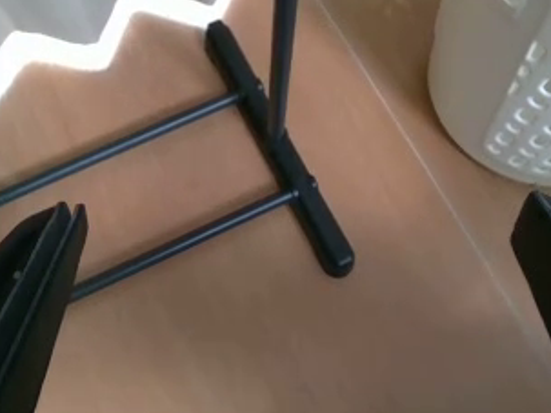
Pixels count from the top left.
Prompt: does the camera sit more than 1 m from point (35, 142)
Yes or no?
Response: No

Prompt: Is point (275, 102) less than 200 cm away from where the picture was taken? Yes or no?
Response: Yes

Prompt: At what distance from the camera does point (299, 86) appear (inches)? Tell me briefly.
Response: Point (299, 86) has a depth from the camera of 34.6 in.

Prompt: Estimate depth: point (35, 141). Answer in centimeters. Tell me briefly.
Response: The estimated depth of point (35, 141) from the camera is 83.3 cm.

